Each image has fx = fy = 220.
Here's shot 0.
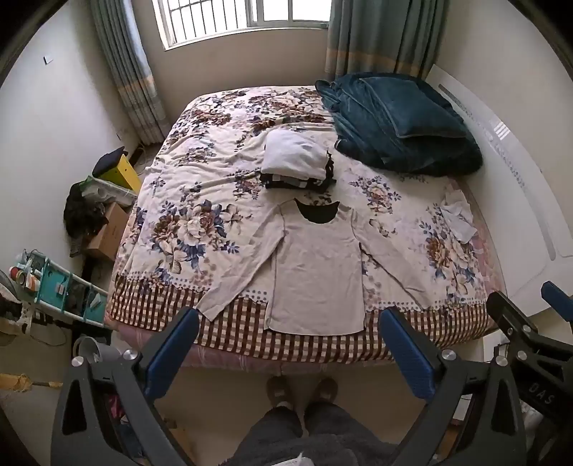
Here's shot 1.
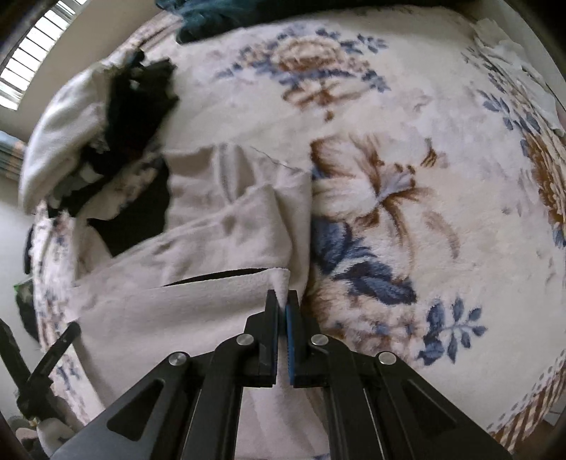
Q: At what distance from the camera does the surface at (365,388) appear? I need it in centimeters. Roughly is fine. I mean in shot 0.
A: 93
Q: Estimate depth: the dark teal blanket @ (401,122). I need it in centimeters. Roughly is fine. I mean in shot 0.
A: 82
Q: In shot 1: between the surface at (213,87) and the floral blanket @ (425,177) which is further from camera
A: surface at (213,87)
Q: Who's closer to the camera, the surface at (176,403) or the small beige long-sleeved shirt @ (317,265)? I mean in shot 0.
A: small beige long-sleeved shirt @ (317,265)
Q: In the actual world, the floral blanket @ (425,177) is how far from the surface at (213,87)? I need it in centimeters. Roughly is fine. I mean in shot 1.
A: 32
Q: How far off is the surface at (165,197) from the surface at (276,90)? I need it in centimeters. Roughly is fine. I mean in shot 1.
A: 20
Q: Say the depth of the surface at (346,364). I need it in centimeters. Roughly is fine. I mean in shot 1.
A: 6
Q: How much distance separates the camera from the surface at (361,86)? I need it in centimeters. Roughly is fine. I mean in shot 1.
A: 20
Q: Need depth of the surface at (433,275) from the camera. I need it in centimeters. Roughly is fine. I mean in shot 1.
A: 15
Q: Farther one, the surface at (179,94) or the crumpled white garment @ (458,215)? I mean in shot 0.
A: surface at (179,94)
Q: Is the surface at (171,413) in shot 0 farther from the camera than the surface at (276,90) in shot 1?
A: Yes.
